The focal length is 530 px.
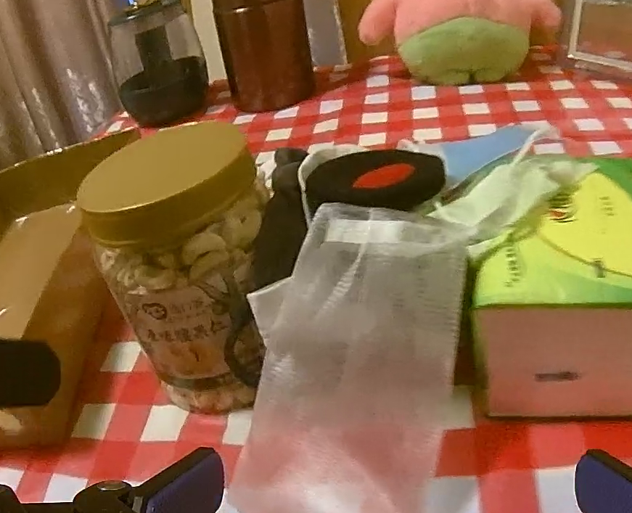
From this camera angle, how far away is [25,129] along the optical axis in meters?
1.927

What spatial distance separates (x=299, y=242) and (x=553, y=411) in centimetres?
15.0

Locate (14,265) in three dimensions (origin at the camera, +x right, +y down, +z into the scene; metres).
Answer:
(-0.311, 0.000, 0.495)

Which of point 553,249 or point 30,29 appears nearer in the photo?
point 553,249

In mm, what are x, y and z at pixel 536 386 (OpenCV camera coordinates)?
(99, 58, 226)

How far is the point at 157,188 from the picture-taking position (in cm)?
24.1

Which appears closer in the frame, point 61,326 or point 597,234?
point 597,234

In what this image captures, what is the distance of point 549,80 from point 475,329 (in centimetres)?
48.6

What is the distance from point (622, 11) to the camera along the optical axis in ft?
1.695

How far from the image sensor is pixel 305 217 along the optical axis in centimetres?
28.1

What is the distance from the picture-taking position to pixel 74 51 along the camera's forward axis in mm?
1681

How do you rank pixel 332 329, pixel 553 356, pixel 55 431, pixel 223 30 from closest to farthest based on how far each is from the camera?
pixel 553 356, pixel 332 329, pixel 55 431, pixel 223 30

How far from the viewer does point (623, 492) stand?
0.093 metres

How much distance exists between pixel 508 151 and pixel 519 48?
36.4 cm

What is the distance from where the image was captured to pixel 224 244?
0.837 feet

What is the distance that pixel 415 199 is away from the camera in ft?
0.890

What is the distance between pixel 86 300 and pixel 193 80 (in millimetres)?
414

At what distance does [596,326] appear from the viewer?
7.72 inches

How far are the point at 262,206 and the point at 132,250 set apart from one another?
69mm

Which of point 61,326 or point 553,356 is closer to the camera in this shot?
point 553,356

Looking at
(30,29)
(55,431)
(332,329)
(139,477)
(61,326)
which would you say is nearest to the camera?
(332,329)

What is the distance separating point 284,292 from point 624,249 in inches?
6.06

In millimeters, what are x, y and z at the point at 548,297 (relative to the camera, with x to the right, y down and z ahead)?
(90, 15, 198)
